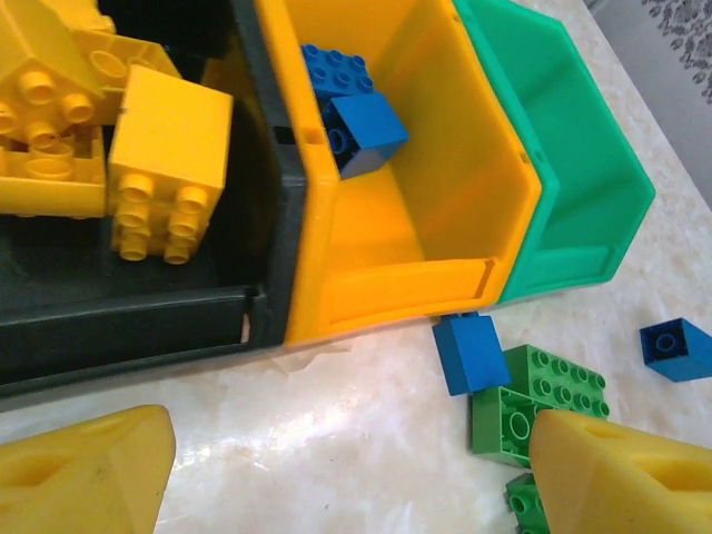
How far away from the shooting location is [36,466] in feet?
0.235

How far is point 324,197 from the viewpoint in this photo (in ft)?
0.456

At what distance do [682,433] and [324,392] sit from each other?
29.1cm

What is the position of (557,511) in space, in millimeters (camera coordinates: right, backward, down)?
(40, -83, 46)

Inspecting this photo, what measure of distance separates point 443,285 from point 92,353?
0.141 metres

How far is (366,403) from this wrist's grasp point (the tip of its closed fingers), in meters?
0.114

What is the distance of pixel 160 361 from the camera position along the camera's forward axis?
139 millimetres

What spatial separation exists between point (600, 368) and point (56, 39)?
0.346 metres

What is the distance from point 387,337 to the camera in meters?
0.225

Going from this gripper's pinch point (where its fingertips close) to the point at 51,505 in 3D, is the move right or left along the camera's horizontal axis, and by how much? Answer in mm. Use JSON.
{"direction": "left", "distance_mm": 41}

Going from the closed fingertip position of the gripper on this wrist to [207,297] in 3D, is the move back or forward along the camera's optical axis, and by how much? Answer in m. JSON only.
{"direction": "forward", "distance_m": 0.046}

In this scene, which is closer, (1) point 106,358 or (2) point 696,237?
(1) point 106,358

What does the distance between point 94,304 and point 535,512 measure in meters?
0.212

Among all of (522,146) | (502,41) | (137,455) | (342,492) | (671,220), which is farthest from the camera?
(671,220)

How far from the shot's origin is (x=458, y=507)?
206 millimetres

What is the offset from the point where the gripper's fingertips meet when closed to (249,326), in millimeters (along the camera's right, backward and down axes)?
(-35, -56, -15)

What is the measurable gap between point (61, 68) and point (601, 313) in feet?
1.166

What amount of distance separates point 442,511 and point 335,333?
0.339 ft

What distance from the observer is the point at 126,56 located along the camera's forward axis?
18.5cm

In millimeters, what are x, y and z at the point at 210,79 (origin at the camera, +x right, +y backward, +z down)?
(-56, -176, -77)

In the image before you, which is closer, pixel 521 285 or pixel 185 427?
pixel 185 427

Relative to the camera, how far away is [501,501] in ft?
0.717

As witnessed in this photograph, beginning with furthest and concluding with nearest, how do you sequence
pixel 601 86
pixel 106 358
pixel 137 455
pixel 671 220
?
1. pixel 601 86
2. pixel 671 220
3. pixel 106 358
4. pixel 137 455

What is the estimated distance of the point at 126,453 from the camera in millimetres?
76

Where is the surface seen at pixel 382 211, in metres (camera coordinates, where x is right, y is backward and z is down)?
(0.019, -0.254, -0.034)

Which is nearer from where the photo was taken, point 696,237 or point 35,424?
point 35,424

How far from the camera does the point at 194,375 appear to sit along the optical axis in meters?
0.172
